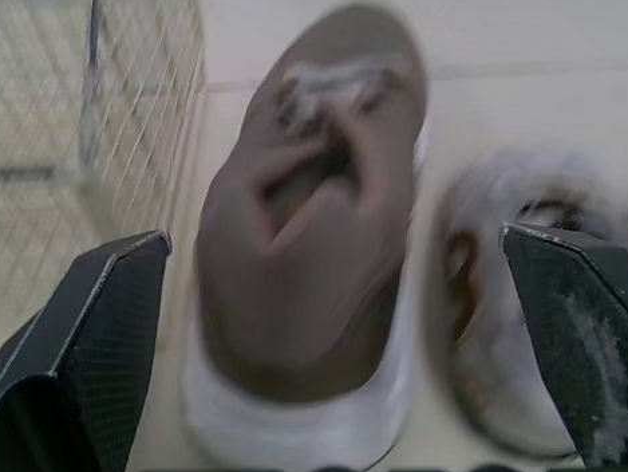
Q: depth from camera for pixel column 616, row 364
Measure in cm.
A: ~7.0 cm.
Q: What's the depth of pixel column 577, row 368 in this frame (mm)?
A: ~79 mm.
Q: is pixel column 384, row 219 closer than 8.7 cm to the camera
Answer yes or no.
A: No.
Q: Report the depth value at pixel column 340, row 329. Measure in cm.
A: ~12.7 cm.
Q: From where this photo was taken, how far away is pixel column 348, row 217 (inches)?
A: ~5.2 in.
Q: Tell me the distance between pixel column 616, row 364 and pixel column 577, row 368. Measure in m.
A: ~0.010 m.
